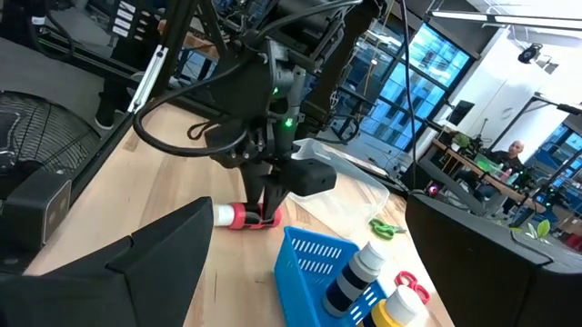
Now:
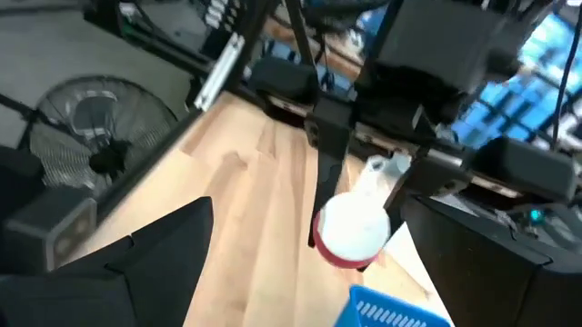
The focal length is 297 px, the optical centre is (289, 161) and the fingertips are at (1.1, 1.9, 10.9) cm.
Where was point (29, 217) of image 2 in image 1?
[26, 192]
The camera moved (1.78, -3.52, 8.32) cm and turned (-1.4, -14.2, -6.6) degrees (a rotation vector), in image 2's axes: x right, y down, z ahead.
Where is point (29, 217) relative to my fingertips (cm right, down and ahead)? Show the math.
In image 1: (26, 192)
Lens distortion: small
Without the rotation = (26, 192) rotated by (1.4, 14.2, 6.6) degrees = (135, 159)
Shift in x = 135 - 29 = 106 px
Pixels from centre = 135 - 289 = -154 px
Depth = (focal length * move right - pixels from centre * move ahead) / shift = (297 * 1.78 - (-154) * 8.32) / 106 = (528.66 - (-1281.28)) / 106 = 1809.94 / 106 = 17.1 cm
Right of the camera: about -15.2 cm
Down from the camera: about 3.3 cm
Offset = (right, down, depth) - fingertips = (-15.2, 3.3, 17.1) - (1.1, 1.9, 10.9) = (-16.3, 1.4, 6.2) cm
Would the fingertips close on that exact spot? no
